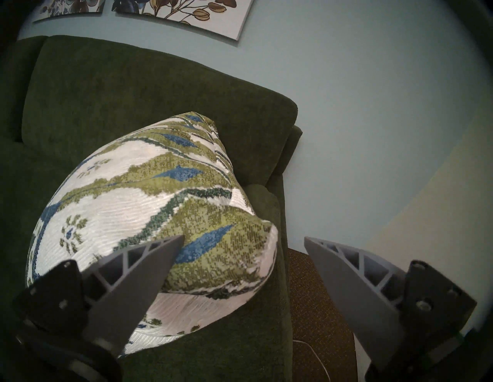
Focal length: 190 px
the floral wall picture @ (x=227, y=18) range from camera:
617 mm.
